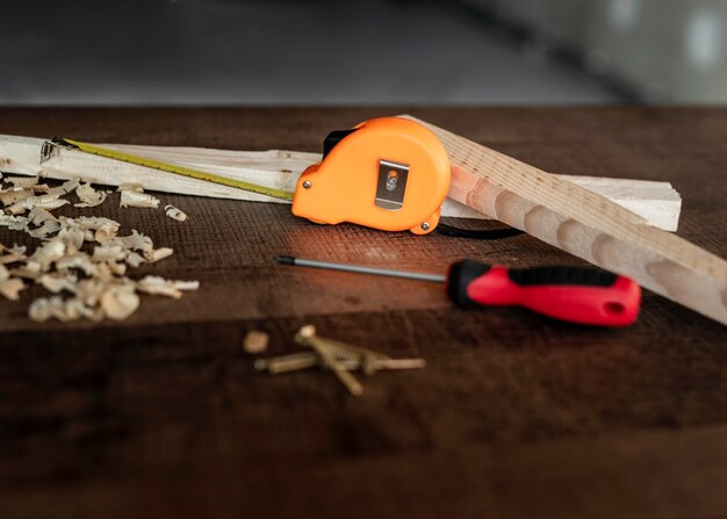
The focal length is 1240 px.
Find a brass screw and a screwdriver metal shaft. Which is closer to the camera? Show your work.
Brass screw: at (328, 359), depth: about 51.5 cm
Screwdriver metal shaft: at (360, 269), depth: about 58.7 cm
Compare the depths: 51.5 < 58.7
Closer: brass screw
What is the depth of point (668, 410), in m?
0.502
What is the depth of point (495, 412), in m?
0.495
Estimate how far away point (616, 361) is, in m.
0.532
